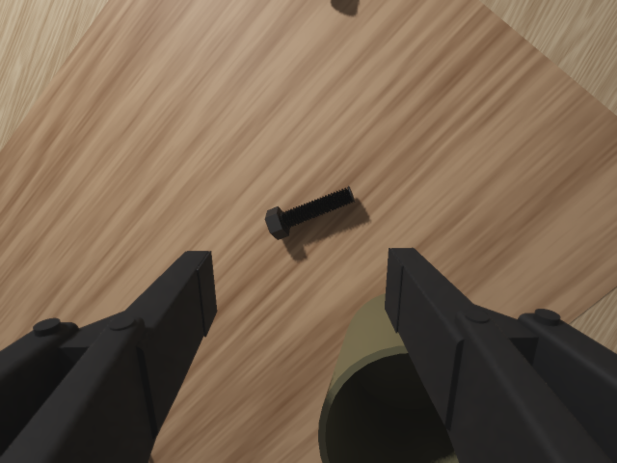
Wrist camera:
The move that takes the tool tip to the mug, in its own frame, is 5.1 cm to the right, 12.1 cm down and 6.9 cm forward.
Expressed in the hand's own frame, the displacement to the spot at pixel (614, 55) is 18.0 cm to the right, 9.1 cm up and 9.9 cm forward.
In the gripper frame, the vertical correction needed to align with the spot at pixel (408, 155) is 3.4 cm up.
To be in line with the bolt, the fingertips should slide 0.3 cm to the right.
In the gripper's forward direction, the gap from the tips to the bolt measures 10.3 cm.
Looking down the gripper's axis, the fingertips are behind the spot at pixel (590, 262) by 7.0 cm.
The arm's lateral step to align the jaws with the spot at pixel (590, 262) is 17.1 cm to the right.
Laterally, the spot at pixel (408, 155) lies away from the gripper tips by 7.0 cm to the right.
